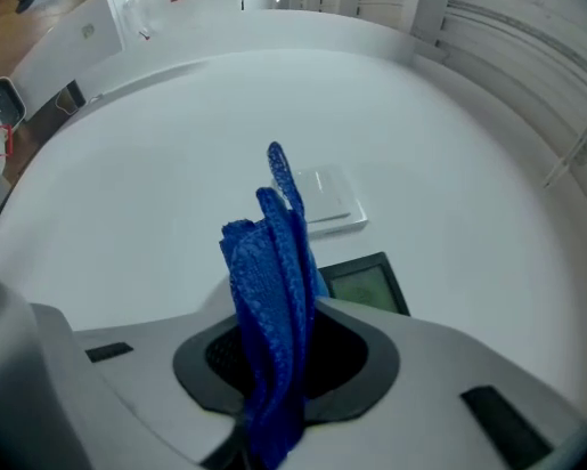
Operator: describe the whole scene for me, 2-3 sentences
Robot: A wrist or gripper camera looks out over a white surface, with the grey gripper body filling the bottom of the view. A crumpled blue cloth sticks up in front of the gripper. Behind it are a white square item and a dark-framed device with a greenish-grey screen.
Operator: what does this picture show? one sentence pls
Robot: It shows a close-up gripper view of a blue cloth above a white surface, with a white square item and a small dark-framed screen behind it.
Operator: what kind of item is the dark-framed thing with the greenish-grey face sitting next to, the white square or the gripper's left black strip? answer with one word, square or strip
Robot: Square
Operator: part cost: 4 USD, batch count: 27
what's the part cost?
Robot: The part cost is 4 USD.
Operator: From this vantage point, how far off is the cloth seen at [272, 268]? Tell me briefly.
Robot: Its depth is about 8.0 cm.
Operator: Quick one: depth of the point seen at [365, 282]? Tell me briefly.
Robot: The depth is 13.4 cm.
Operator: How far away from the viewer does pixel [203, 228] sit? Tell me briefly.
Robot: Its depth is about 16.4 cm.
